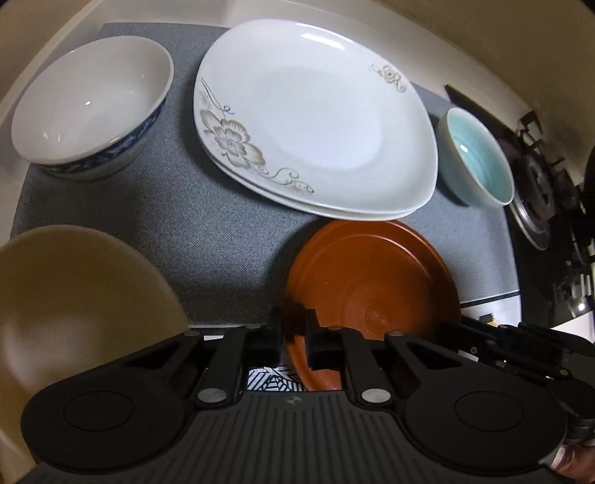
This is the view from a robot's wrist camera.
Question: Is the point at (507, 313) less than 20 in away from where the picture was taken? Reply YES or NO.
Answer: YES

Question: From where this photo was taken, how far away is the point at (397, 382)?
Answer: 7.8 cm, roughly.

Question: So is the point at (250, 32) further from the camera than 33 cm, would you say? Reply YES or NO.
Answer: NO

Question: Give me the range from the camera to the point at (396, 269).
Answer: Depth: 19.2 cm.

